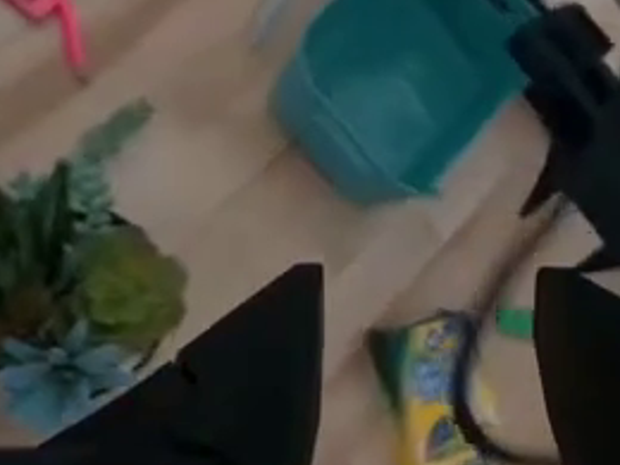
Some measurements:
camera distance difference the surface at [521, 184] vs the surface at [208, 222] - 12.9 centimeters
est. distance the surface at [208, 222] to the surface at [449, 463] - 22.7 centimeters
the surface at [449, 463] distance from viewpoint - 52.5 centimeters
